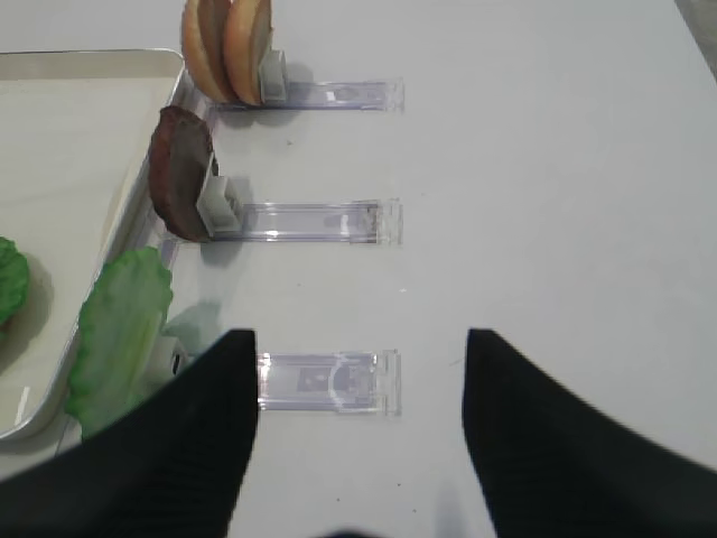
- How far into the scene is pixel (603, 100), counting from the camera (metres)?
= 0.471
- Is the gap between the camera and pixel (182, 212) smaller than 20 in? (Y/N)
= Y
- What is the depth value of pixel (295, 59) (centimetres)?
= 53.7
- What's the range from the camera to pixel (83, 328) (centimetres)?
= 24.3
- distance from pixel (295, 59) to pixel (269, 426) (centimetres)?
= 36.1
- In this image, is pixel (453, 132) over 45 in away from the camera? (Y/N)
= N
